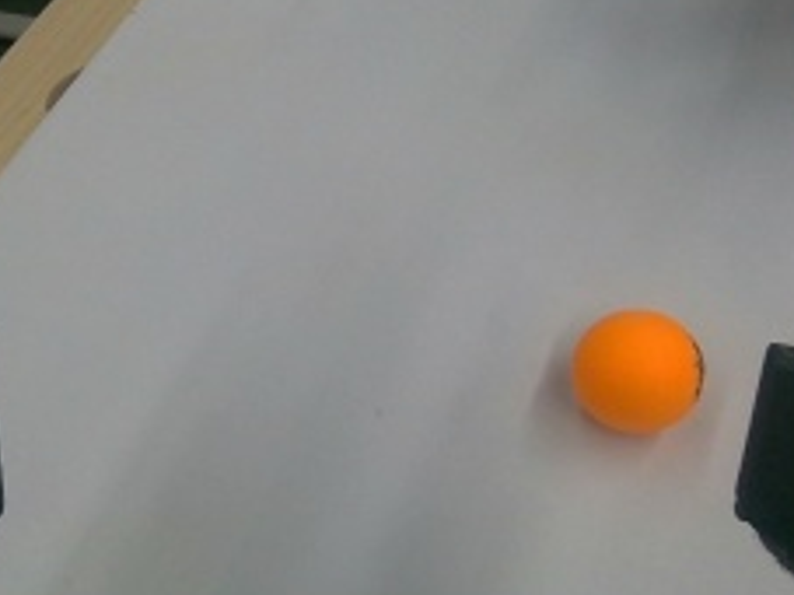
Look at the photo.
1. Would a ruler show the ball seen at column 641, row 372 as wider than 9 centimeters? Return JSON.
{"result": false}
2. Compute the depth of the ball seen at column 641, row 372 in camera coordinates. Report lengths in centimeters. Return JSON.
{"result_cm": 23.5}
